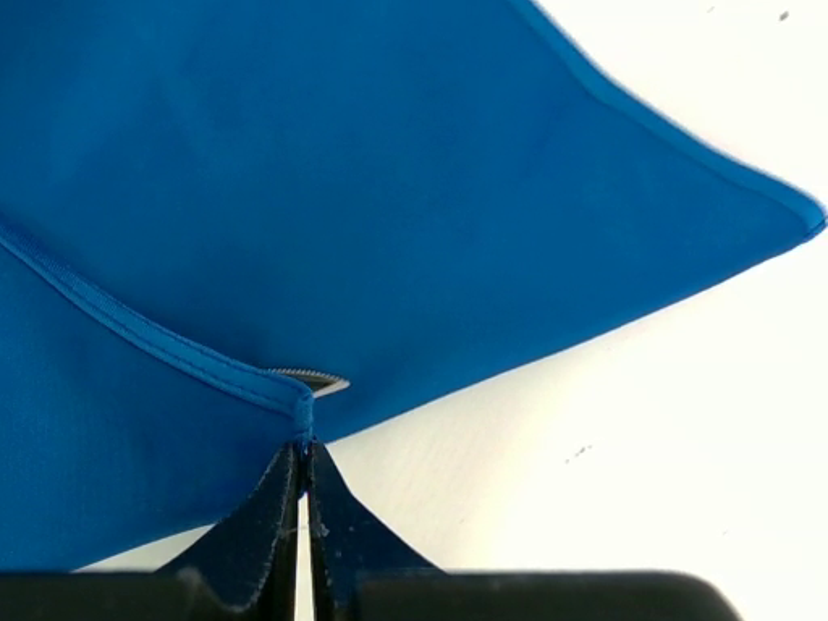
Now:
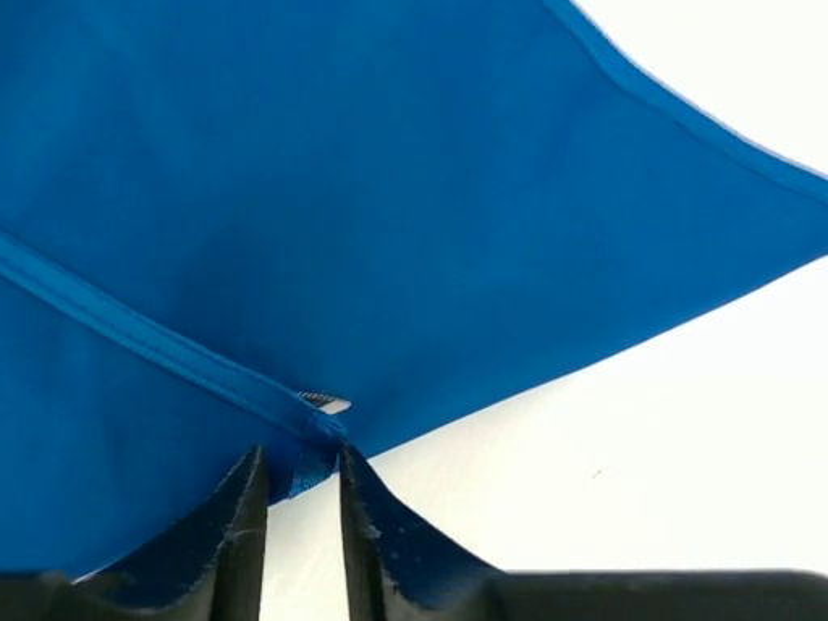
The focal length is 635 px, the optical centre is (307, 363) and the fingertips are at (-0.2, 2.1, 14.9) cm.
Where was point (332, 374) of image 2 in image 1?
[329, 355]
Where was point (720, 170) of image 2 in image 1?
[689, 173]
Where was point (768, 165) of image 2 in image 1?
[730, 169]
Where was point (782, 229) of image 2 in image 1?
[747, 227]
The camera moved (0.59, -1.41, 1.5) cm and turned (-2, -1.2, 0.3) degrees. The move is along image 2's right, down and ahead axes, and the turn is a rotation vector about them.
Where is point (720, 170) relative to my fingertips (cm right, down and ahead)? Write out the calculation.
Same point in image 1: (689, 173)
Lens distortion: small
With the camera's turn undone = (689, 173) rotated by (2, 1.2, -0.3) degrees = (711, 144)
Shift in y = 144 − 170 = -26 px
Pixels from centre = 144 − 363 = -219 px
Depth = (focal length × move down − pixels from centre × move ahead) ÷ shift = (635 × (-1.41) − (-219) × 1.5) ÷ (-26) = (-895.35 − (-328.5)) ÷ (-26) = -566.85 ÷ (-26) = 21.8 cm
Right of the camera ≈ 14.4 cm
Down from the camera ≈ -6.7 cm
From the fingertips = (right, down, depth) − fingertips = (14.4, -6.7, 21.8) − (-0.2, 2.1, 14.9) = (14.6, -8.8, 6.9) cm
Between the fingers? no
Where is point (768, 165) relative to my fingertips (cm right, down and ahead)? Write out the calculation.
Same point in image 1: (730, 169)
Lens distortion: small
With the camera's turn undone = (730, 169) rotated by (2, 1.2, -0.3) degrees = (753, 139)
Shift in y = 139 − 165 = -26 px
Pixels from centre = 139 − 363 = -224 px
Depth = (focal length × move down − pixels from centre × move ahead) ÷ shift = (635 × (-1.41) − (-224) × 1.5) ÷ (-26) = (-895.35 − (-336)) ÷ (-26) = -559.35 ÷ (-26) = 21.5 cm
Right of the camera ≈ 15.9 cm
Down from the camera ≈ -6.8 cm
From the fingertips = (right, down, depth) − fingertips = (15.9, -6.8, 21.5) − (-0.2, 2.1, 14.9) = (16.1, -8.9, 6.6) cm
Between the fingers? no
